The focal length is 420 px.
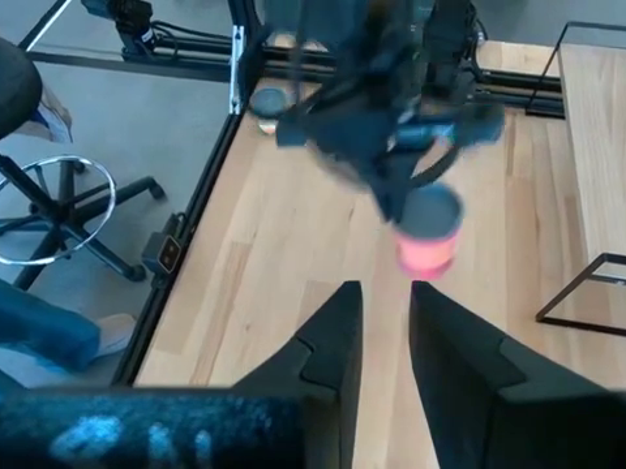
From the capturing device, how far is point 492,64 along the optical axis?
2.686 ft

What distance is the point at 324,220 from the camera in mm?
666

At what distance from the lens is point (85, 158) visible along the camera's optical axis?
1817mm

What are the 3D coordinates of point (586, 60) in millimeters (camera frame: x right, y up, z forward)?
(414, 264, 604)

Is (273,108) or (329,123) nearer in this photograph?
(329,123)

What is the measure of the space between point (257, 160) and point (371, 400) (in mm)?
435

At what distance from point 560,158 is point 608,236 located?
0.29 m

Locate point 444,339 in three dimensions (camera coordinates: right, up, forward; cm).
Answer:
(2.4, -1.9, 7.5)

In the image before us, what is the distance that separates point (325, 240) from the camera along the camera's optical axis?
0.65 m

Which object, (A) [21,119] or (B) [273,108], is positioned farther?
(A) [21,119]

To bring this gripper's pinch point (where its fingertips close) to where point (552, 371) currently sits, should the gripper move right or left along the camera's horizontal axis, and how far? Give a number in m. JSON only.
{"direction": "right", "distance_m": 0.019}

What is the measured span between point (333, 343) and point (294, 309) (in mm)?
531

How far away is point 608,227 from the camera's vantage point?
459 millimetres

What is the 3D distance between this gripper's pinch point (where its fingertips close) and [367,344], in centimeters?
47.4

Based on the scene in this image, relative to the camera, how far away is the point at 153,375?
0.56 metres

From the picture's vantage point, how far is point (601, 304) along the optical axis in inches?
22.19

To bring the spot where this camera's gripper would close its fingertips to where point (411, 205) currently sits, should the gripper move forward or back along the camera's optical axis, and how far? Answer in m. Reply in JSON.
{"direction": "forward", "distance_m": 0.269}

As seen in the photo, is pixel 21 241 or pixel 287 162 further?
pixel 21 241

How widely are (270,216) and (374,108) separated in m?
0.42

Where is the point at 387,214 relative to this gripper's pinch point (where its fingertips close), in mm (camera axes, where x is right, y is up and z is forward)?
(51, 35, 261)

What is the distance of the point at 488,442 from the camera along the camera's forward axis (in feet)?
0.20

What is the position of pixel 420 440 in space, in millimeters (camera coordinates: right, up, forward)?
(130, -248, 497)

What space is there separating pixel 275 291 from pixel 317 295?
0.199 ft

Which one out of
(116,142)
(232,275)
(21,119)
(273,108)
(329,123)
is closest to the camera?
(329,123)

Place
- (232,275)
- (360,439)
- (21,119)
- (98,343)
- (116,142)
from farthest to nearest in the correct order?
(116,142)
(98,343)
(21,119)
(232,275)
(360,439)

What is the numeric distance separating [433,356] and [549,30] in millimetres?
2682

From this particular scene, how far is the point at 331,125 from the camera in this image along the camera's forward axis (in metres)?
0.29
